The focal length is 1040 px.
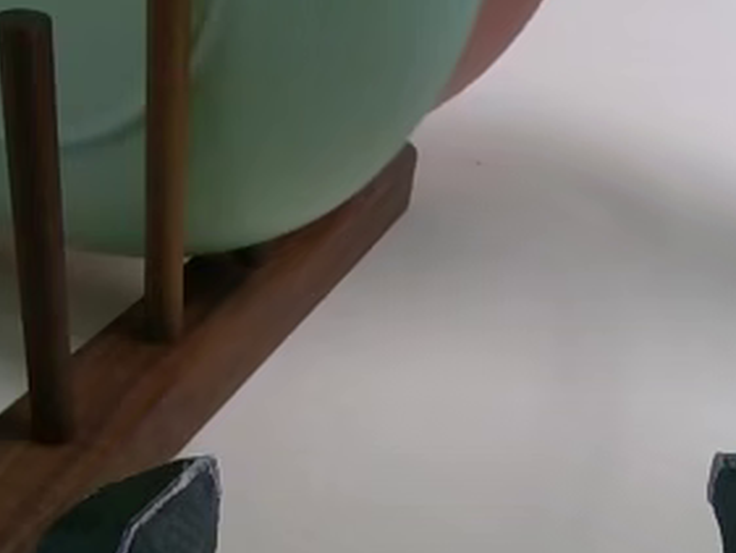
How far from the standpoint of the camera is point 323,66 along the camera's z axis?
0.194m

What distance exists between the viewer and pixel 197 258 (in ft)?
0.820

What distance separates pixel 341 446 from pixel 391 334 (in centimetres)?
4.7

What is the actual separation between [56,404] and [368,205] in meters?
0.127

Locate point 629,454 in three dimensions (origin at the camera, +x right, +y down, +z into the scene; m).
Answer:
(0.061, 0.042, 0.238)

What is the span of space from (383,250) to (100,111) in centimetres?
11.0

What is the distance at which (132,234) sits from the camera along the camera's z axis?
0.225 meters

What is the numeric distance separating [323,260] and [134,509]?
19.3cm

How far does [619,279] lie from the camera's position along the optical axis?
1.005ft

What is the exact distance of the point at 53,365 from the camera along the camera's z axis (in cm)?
18.2

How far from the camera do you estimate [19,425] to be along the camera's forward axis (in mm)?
192

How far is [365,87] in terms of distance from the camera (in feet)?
0.652

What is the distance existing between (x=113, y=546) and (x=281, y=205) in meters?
0.152

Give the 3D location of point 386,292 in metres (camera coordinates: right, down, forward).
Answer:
(0.005, 0.005, 0.283)

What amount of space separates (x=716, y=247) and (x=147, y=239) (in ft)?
0.651

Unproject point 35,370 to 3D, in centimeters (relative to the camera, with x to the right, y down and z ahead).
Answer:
(-5.9, 1.7, 18.2)

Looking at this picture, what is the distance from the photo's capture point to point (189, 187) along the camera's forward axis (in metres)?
0.215

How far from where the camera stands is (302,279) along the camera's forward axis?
0.262 meters
